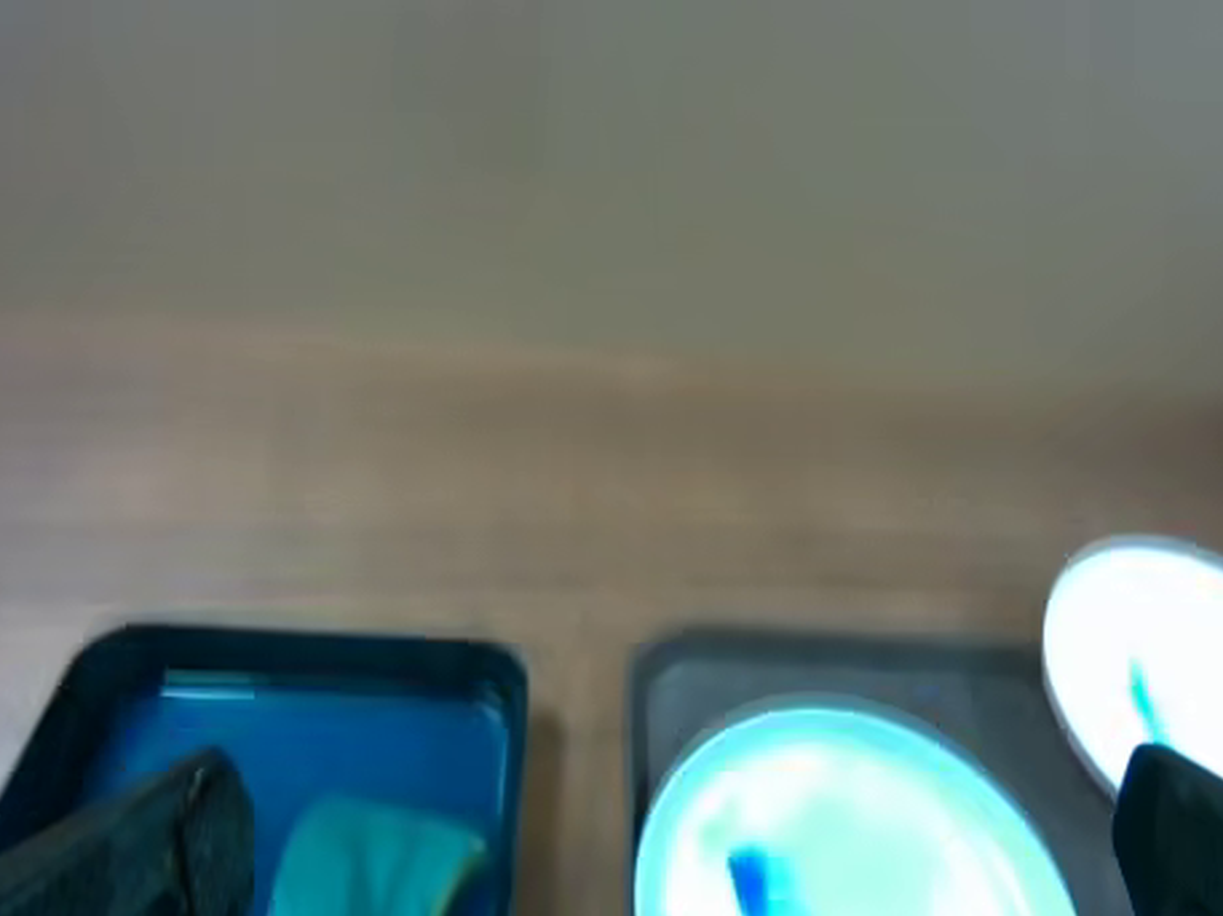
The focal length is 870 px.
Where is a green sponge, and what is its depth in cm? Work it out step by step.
Position in the image: (375, 866)
Edges: (276, 873), (444, 907)
Apparent size = sqrt((444 - 276)^2 + (907 - 873)^2) = 171 px
Actual size: about 6.2 cm
Depth = focal length * actual size / apparent size = 870 * 6.2 / 171 = 31.5 cm
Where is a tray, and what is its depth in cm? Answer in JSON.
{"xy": [381, 719], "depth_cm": 39.7}
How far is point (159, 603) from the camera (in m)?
0.42
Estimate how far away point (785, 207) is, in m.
0.58
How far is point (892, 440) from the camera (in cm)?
62.8
